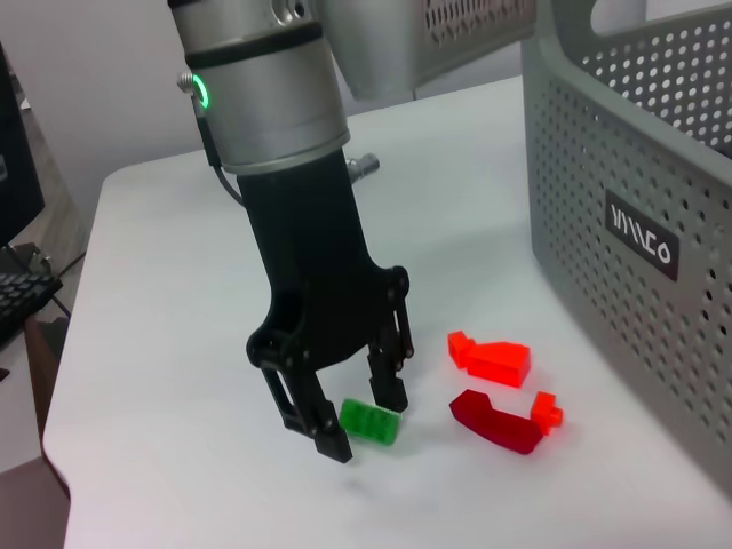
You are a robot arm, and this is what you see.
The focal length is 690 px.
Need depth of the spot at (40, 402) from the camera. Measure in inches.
It's 30.7in away.
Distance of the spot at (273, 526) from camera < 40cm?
yep
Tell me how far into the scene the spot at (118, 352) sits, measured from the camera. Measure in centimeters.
47.3cm or so.
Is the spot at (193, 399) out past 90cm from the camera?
nope
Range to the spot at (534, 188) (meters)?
Depth: 0.417m.
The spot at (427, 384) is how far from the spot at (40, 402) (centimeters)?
Best guess: 55.8cm.
